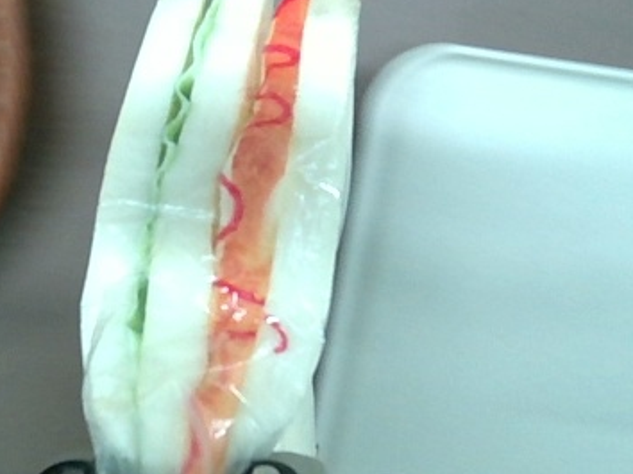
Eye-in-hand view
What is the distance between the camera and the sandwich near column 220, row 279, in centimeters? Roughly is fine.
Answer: About 12 centimeters.
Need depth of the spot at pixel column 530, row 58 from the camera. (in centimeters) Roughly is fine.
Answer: Maybe 31 centimeters.
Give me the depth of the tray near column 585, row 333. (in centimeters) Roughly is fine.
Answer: About 35 centimeters from the camera.
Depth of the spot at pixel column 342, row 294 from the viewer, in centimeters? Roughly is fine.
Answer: Estimated at 34 centimeters.
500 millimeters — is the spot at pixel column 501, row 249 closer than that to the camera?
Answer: Yes
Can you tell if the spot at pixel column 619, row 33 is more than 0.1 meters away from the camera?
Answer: Yes
